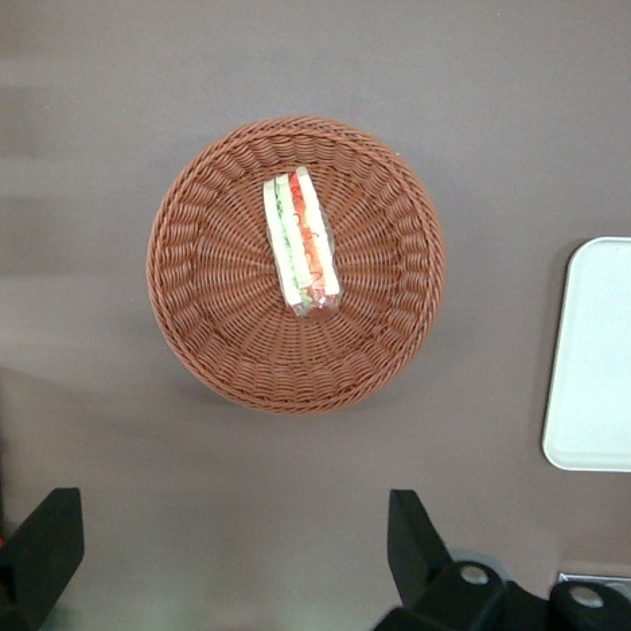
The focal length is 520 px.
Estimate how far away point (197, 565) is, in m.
0.653
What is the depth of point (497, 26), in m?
0.507
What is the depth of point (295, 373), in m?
0.572
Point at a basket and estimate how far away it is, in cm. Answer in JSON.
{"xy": [225, 319], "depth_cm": 56.9}
